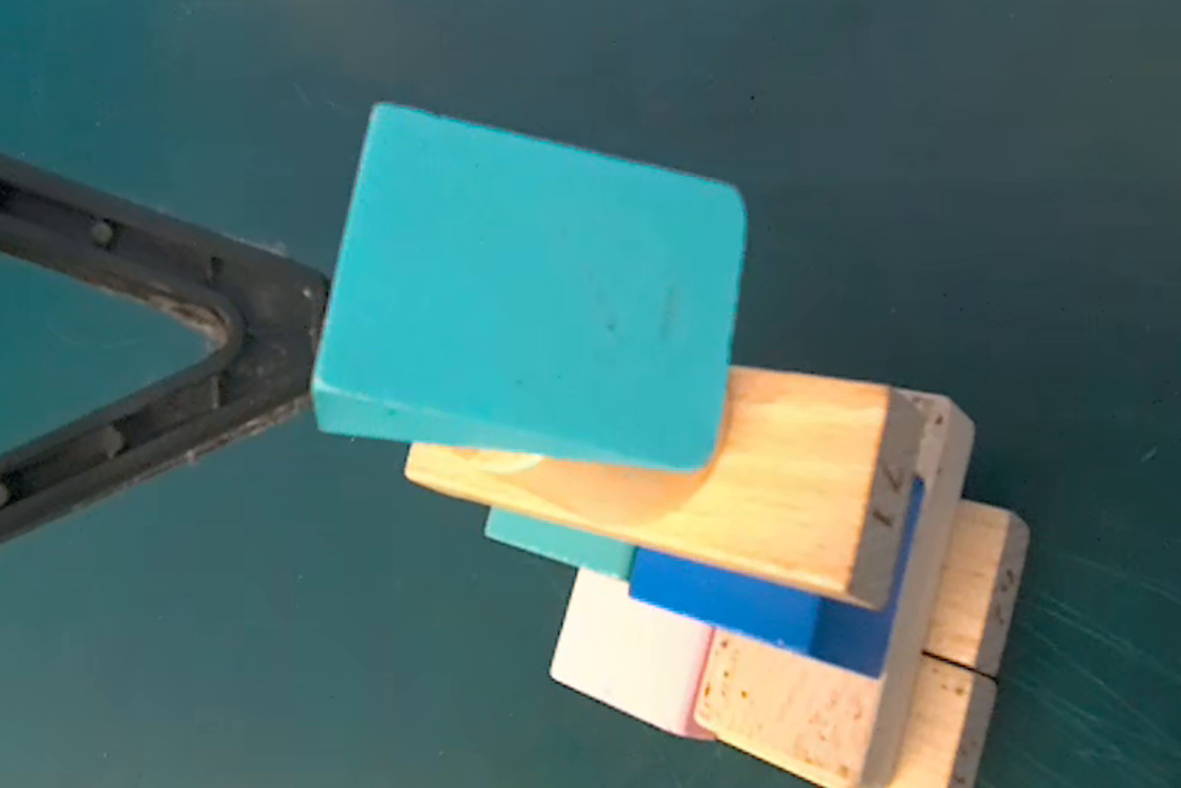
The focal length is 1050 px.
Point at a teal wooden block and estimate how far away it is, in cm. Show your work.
Pixel: (541, 271)
Endpoints: (340, 264), (729, 344)
Span in pixels = √((729 − 340)² + (344 − 264)²) = 397 px
Physical span ≈ 4.2 cm
Distance from the camera = focal length × physical span / span in pixels = 1050 × 4.2 / 397 = 11.1 cm
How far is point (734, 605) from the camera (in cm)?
14.7
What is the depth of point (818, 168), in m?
0.224
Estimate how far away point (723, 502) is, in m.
0.136
